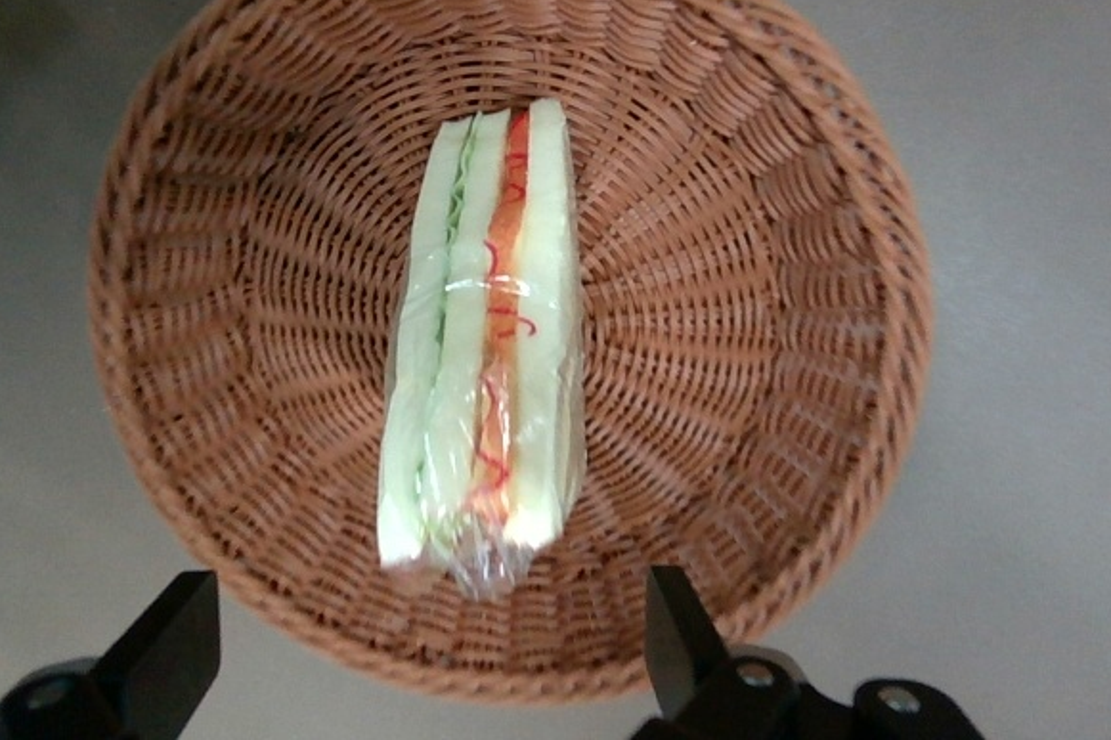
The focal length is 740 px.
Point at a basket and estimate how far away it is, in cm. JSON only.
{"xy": [783, 188], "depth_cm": 26.3}
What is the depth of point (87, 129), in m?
0.305
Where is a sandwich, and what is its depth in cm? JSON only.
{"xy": [484, 348], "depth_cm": 21.3}
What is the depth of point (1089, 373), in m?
0.297
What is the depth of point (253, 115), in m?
0.269
